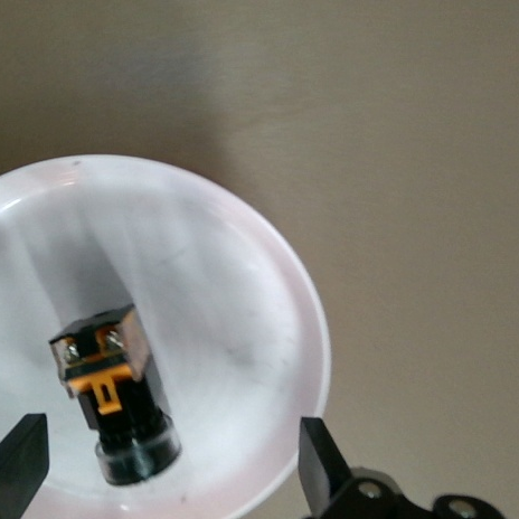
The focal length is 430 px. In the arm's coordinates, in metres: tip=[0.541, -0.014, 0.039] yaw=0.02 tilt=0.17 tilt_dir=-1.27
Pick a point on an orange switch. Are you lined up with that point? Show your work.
Orange switch: pixel (112, 392)
Where the gripper would land: (178, 369)
Error right in the image ≈ -0.025 m
Error up in the image ≈ 0.011 m (measured parallel to the ground, though from here the point appears below the landing spot)
Image right, in the arm's axes = (cos(yaw), sin(yaw)) = (cos(0.02), sin(0.02)) = (1.000, 0.020)
Image up, in the arm's axes = (-sin(yaw), cos(yaw)) = (-0.020, 1.000)
Move = error right * image right + error up * image up = -0.025 * (1.000, 0.020) + 0.011 * (-0.020, 1.000) = (-0.025, 0.010) m
New position = tip + move = (0.541, -0.014) + (-0.025, 0.010) = (0.516, -0.004) m
Distance to move = sqrt((-0.025)^2 + 0.010^2) = 0.027 m
Lined up (within 0.02 m)? 0.027 >= 0.02, so no
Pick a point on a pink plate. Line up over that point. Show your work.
Pink plate: pixel (237, 281)
Where the gripper would land: (178, 369)
Error right in the image ≈ 0.028 m
Error up in the image ≈ 0.044 m
Image right, in the arm's axes = (cos(yaw), sin(yaw)) = (cos(0.02), sin(0.02)) = (1.000, 0.020)
Image up, in the arm's axes = (-sin(yaw), cos(yaw)) = (-0.020, 1.000)
Move = error right * image right + error up * image up = 0.028 * (1.000, 0.020) + 0.044 * (-0.020, 1.000) = (0.027, 0.045) m
New position = tip + move = (0.541, -0.014) + (0.027, 0.045) = (0.568, 0.031) m
Distance to move = sqrt(0.027^2 + 0.045^2) = 0.052 m
Already lined up (within 0.02 m)? 0.052 >= 0.02, so no
